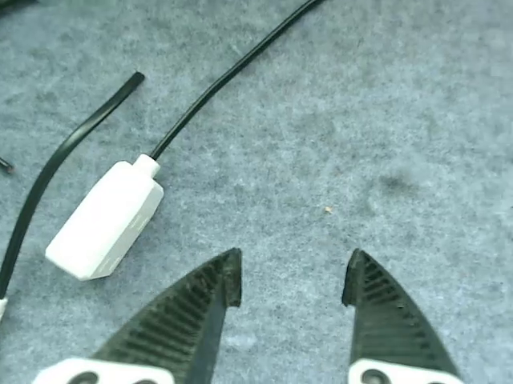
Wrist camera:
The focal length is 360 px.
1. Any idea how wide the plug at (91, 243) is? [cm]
3.0 cm
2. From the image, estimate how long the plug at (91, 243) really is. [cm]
5.7 cm
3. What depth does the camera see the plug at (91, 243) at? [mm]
144 mm
